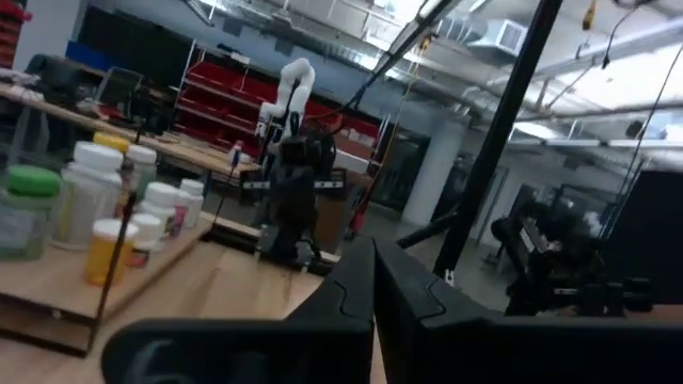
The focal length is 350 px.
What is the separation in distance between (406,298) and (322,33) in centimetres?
495.8

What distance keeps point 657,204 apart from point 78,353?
265.0 cm

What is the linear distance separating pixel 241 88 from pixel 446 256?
4378mm

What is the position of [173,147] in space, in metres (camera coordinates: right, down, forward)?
(-1.115, -0.314, 2.256)

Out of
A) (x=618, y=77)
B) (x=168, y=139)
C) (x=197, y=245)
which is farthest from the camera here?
(x=618, y=77)

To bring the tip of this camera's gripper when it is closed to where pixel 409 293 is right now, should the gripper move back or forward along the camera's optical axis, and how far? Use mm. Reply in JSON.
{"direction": "back", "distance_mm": 40}

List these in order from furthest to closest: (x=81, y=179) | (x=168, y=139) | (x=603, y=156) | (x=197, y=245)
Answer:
(x=603, y=156), (x=168, y=139), (x=197, y=245), (x=81, y=179)

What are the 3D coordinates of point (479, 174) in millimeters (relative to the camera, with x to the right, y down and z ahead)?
(302, -47, 764)

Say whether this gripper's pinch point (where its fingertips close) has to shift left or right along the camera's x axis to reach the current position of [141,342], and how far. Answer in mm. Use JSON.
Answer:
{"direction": "left", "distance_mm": 30}

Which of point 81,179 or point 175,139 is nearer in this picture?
point 81,179

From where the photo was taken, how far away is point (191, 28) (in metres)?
4.555

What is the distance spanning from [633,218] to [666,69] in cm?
195.1

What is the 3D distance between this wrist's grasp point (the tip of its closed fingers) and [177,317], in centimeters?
43.9

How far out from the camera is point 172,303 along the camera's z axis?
1.576 feet

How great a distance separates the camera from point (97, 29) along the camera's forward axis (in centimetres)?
444.1

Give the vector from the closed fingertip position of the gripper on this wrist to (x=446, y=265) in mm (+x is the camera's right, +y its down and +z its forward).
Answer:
(230, 143, 696)

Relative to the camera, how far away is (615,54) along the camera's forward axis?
124.79 inches

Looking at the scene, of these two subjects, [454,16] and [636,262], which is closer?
[636,262]

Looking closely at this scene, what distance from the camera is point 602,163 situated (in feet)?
14.546

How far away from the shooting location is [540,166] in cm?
451.4

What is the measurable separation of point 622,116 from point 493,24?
75.07 inches

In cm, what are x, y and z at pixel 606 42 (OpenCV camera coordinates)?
(242.5, -141.5, 315.1)

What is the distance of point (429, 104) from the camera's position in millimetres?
4649

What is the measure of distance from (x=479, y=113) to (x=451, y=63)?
2.503ft

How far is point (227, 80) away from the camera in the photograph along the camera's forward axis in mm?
4561

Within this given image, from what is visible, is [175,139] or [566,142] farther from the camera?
[566,142]

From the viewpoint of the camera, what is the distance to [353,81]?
4622 millimetres
